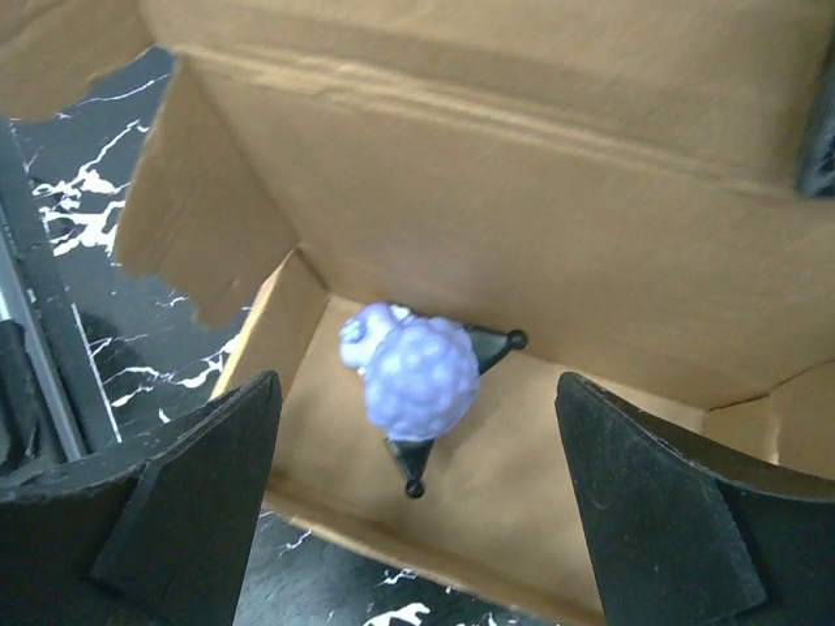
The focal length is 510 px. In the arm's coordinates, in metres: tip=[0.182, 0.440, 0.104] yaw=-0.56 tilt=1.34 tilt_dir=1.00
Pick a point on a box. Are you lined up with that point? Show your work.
Box: at (564, 170)
Where the gripper would land, going straight down: (414, 413)
Error right in the image ~ 0.029 m
Error up in the image ~ 0.025 m
Image right, in the arm's axes = (cos(yaw), sin(yaw)) = (cos(-0.56), sin(-0.56)) = (0.847, -0.531)
Image up, in the arm's axes = (-sin(yaw), cos(yaw)) = (0.531, 0.847)
Move = error right * image right + error up * image up = 0.029 * (0.847, -0.531) + 0.025 * (0.531, 0.847) = (0.038, 0.006) m
Goal = tip + move = (0.182, 0.440) + (0.038, 0.006) = (0.220, 0.446) m
Length of the move = sqrt(0.038**2 + 0.006**2) = 0.038 m
Lined up (within 0.02 m)? 0.038 >= 0.02, so no
